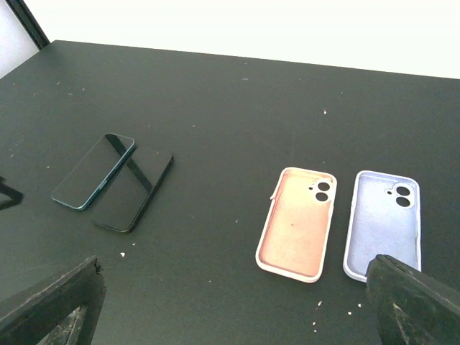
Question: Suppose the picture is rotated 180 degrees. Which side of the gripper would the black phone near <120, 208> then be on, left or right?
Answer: right

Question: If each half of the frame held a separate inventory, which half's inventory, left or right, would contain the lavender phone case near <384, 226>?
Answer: right

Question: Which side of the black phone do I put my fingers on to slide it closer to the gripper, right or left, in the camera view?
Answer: left

